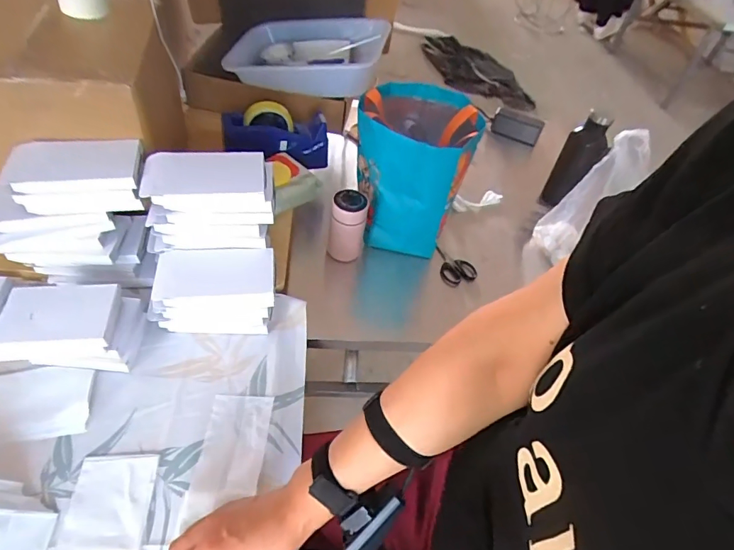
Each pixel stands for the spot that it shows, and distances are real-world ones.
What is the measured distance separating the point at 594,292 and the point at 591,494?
11.7 centimetres

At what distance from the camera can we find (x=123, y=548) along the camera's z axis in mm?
456

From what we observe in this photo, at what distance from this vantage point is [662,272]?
0.239 meters

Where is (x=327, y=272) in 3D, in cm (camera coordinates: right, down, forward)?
(-7.6, -0.5, 85.6)

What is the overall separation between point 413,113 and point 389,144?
7.09 inches

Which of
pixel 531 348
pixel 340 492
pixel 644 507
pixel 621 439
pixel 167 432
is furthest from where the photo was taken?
pixel 167 432

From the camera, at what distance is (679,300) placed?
0.221 metres

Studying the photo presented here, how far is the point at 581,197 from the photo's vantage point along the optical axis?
0.898 metres

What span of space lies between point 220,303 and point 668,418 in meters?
0.516

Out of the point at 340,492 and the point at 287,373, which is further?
the point at 287,373

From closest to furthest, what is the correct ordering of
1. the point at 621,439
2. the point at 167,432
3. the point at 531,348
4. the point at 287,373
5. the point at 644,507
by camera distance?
the point at 644,507
the point at 621,439
the point at 531,348
the point at 167,432
the point at 287,373

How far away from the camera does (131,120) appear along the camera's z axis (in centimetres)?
60.7

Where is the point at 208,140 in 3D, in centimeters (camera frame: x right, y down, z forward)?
(-39.4, -33.5, 109.2)

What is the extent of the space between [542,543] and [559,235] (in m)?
0.739

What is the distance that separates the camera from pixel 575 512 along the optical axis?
0.246 metres

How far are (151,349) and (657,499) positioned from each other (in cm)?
60.2

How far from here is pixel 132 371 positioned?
59.0 cm

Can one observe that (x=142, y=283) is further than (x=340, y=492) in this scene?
Yes

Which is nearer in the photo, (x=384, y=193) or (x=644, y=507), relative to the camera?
(x=644, y=507)

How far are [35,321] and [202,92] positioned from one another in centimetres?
70.5

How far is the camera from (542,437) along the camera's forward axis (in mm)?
281

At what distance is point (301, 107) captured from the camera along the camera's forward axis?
1058 mm

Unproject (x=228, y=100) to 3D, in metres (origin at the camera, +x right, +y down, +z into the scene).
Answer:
(-0.337, -0.424, 1.069)
